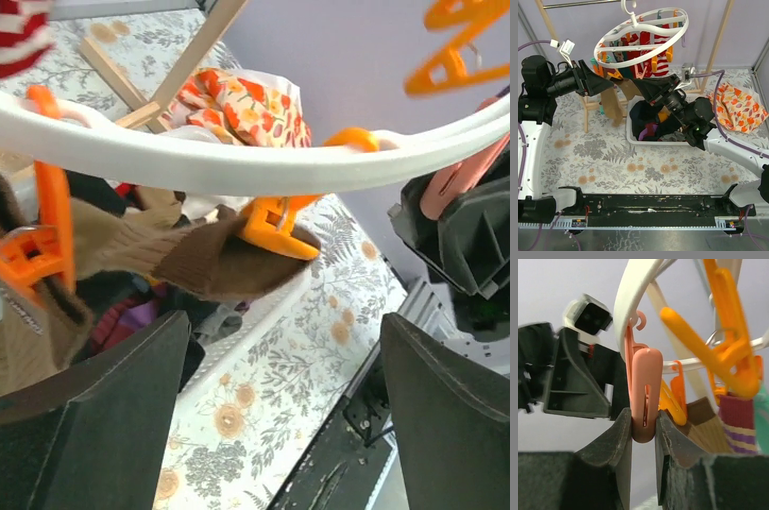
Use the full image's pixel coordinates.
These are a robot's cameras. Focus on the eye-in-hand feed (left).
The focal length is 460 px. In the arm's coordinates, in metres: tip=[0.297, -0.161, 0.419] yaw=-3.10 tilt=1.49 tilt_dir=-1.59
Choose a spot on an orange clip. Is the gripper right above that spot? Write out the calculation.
Orange clip: pixel (275, 226)
Where the gripper would land: (25, 477)
Gap right in the image ≈ -0.007 m, after correcting for the viewing angle (in raw pixels, the point is right of the landing spot)
Gap up in the image ≈ 0.032 m
Image right, in the arm's axes = (cos(yaw), sin(yaw)) = (cos(-3.10), sin(-3.10)) = (-0.999, -0.042)
Image up, in the arm's axes = (-sin(yaw), cos(yaw)) = (0.042, -0.999)
Move = gap right × image right + gap up × image up = -0.007 × (-0.999, -0.042) + 0.032 × (0.042, -0.999) = (0.008, -0.032) m
Goal = tip + move = (0.297, -0.161) + (0.008, -0.032) = (0.305, -0.193) m
Length of the move = √(0.008² + (-0.032)²) = 0.033 m
Lined up (within 0.02 m)? 0.033 ≥ 0.02, so no
